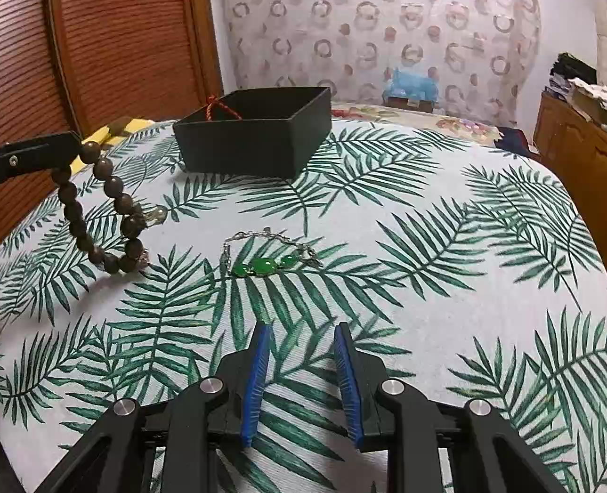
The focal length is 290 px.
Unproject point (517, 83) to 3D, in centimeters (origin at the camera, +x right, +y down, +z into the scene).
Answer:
(146.3, -114.3, 134.8)

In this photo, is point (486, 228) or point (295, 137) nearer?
point (486, 228)

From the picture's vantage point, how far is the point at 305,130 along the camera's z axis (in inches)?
9.79

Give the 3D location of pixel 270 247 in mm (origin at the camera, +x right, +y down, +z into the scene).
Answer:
(-22, 1, 190)

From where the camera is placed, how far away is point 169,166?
30.7 centimetres

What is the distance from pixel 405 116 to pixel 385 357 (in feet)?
4.325

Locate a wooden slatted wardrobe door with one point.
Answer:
(125, 27)

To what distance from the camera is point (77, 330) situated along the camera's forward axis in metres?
0.147

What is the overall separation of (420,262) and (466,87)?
206.7 centimetres

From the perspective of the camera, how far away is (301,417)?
0.110 meters

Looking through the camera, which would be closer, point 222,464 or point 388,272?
point 222,464

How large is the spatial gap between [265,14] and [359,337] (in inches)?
92.85

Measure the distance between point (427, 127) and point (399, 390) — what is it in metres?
1.261

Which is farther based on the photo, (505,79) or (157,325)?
(505,79)

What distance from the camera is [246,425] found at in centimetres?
6.6

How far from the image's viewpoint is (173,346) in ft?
0.457

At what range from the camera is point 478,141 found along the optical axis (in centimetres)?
98.8

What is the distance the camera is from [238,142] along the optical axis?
241 millimetres
